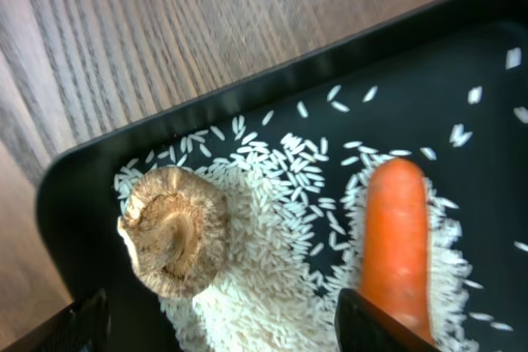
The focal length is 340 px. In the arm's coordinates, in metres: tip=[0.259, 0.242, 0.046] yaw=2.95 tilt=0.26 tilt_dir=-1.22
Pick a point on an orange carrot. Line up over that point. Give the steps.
Orange carrot: pixel (393, 281)
Going straight down, the gripper lands at: (239, 237)
Offset right in the image ~ 0.057 m
Offset up in the image ~ -0.003 m
Image right, in the arm's axes = (cos(yaw), sin(yaw)) = (cos(2.95), sin(2.95)) = (-0.982, 0.190)
Image up, in the arm's axes = (-sin(yaw), cos(yaw)) = (-0.190, -0.982)
Move = offset right * image right + offset up * image up = 0.057 * (-0.982, 0.190) + (-0.003) * (-0.190, -0.982) = (-0.055, 0.014) m
Goal = tip + move = (0.259, 0.242) + (-0.055, 0.014) = (0.204, 0.256) m
Distance to move = sqrt((-0.055)**2 + 0.014**2) = 0.057 m
Lined up before moving (within 0.02 m)? 0.057 >= 0.02, so no
